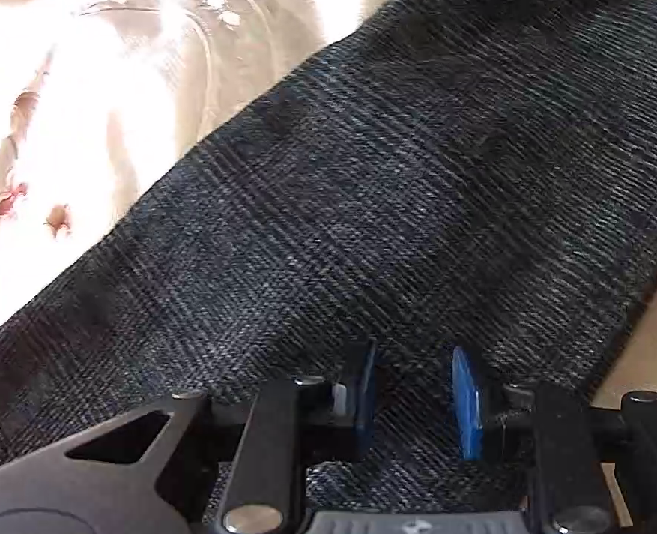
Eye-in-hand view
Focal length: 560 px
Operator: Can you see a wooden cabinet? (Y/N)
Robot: N
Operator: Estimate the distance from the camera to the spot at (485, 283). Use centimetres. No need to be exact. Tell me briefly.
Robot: I'd estimate 16 centimetres.
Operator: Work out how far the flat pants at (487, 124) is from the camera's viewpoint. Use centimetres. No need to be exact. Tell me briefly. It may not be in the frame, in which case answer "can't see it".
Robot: I'd estimate 17 centimetres.
